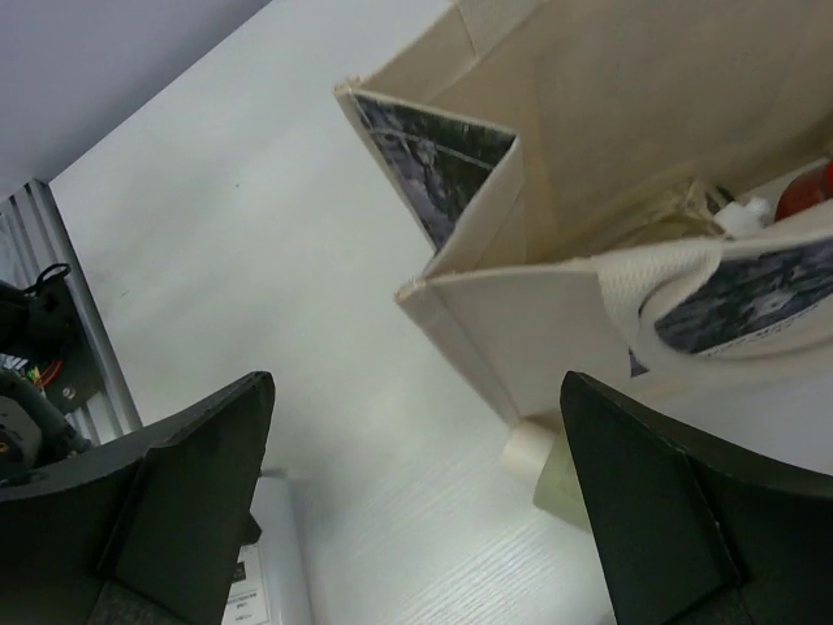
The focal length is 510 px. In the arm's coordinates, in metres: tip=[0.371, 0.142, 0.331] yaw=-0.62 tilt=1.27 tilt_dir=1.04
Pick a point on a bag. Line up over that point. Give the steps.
Bag: at (534, 120)
Going straight down, the gripper lands at: (511, 472)
Gap right in the image ≈ 0.043 m
Gap up in the image ≈ 0.157 m
Image right, in the arm's axes = (cos(yaw), sin(yaw)) = (cos(-0.62), sin(-0.62)) = (0.814, -0.581)
Image up, in the arm's axes = (-sin(yaw), cos(yaw)) = (0.581, 0.814)
Move = gap right × image right + gap up × image up = 0.043 × (0.814, -0.581) + 0.157 × (0.581, 0.814) = (0.126, 0.103) m
New position = tip + move = (0.371, 0.142) + (0.126, 0.103) = (0.497, 0.245) m
Distance to move = √(0.126² + 0.103²) = 0.163 m
Lined up to begin with (within 0.02 m)? 0.163 ≥ 0.02, so no
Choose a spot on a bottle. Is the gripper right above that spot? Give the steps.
Bottle: at (536, 456)
Going straight down, the gripper lands at: (511, 472)
Gap right in the image ≈ 0.021 m
Gap up in the image ≈ 0.009 m
Image right, in the arm's axes = (cos(yaw), sin(yaw)) = (cos(-0.62), sin(-0.62)) = (0.814, -0.581)
Image up, in the arm's axes = (-sin(yaw), cos(yaw)) = (0.581, 0.814)
Move = gap right × image right + gap up × image up = 0.021 × (0.814, -0.581) + 0.009 × (0.581, 0.814) = (0.022, -0.005) m
New position = tip + move = (0.371, 0.142) + (0.022, -0.005) = (0.393, 0.137) m
Distance to move = √(0.022² + (-0.005)²) = 0.023 m
Lined up (within 0.02 m)? 0.023 ≥ 0.02, so no
